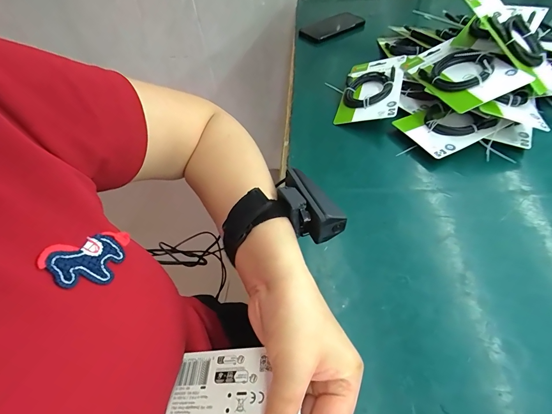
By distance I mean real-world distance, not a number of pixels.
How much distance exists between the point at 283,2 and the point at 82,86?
1.161 meters

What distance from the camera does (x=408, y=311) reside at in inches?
12.18

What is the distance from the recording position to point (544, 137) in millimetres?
466

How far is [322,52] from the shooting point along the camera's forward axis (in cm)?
83.6

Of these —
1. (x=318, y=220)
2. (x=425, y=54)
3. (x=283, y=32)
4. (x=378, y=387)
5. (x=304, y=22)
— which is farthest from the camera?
(x=283, y=32)

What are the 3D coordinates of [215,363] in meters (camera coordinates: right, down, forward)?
(-0.046, 0.120, 0.237)

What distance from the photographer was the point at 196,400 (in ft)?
0.734

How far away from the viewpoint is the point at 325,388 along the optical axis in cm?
20.0

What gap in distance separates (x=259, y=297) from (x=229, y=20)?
1.192m

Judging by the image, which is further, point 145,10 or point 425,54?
point 145,10

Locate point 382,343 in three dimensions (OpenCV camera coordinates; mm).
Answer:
(101, 130, 295)

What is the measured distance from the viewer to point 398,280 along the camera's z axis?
0.328 meters

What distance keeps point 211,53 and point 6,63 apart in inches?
44.36

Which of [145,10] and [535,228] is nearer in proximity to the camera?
[535,228]

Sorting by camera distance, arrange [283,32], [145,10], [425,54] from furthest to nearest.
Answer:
1. [283,32]
2. [145,10]
3. [425,54]

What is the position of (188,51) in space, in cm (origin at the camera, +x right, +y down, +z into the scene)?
(-33.5, -59.6, 117.2)

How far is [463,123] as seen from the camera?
0.460 metres

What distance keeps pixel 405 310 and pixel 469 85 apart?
1.122 feet

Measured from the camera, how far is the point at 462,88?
44.2 cm

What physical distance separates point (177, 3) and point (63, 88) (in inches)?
43.12

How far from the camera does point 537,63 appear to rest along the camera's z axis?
0.439 meters

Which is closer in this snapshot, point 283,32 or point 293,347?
point 293,347

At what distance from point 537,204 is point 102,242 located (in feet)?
1.550
